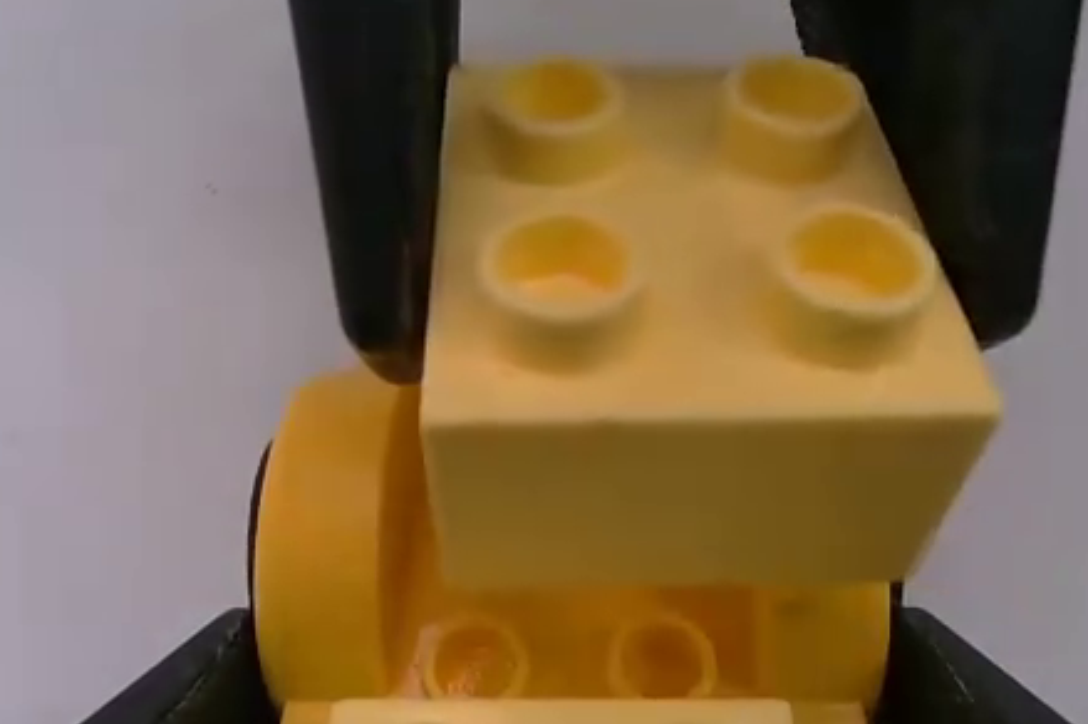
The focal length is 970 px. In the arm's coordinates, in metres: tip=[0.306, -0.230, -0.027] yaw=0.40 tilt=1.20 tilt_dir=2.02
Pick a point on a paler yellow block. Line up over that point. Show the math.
Paler yellow block: at (705, 368)
Going straight down, the gripper lands at: (564, 668)
Error right in the image ≈ 0.015 m
Error up in the image ≈ -0.002 m
Image right, in the arm's axes = (cos(yaw), sin(yaw)) = (cos(0.40), sin(0.40)) = (0.921, 0.389)
Image up, in the arm's axes = (-sin(yaw), cos(yaw)) = (-0.389, 0.921)
Move = error right × image right + error up × image up = 0.015 × (0.921, 0.389) + (-0.002) × (-0.389, 0.921) = (0.015, 0.004) m
Target = tip + move = (0.306, -0.230) + (0.015, 0.004) = (0.321, -0.226) m
Distance to move = √(0.015² + 0.004²) = 0.016 m
Lined up before the move (within 0.02 m)? 0.016 < 0.02, so yes
